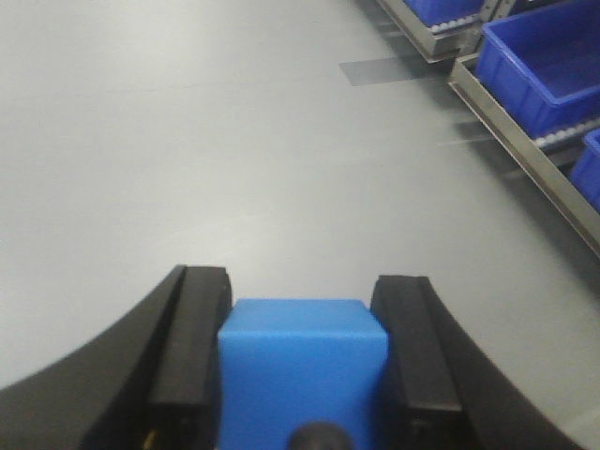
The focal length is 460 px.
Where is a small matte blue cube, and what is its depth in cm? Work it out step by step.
Location: (303, 361)
Edge pixels: (221, 375), (381, 375)
Size in the image = 381 - 221 = 160 px
Real size ≈ 3.5 cm
Distance = focal length · real size / size in the image = 460 · 3.5 / 160 = 10.1 cm
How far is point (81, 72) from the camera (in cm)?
150.5
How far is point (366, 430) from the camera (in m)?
0.10
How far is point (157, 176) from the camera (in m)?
1.34
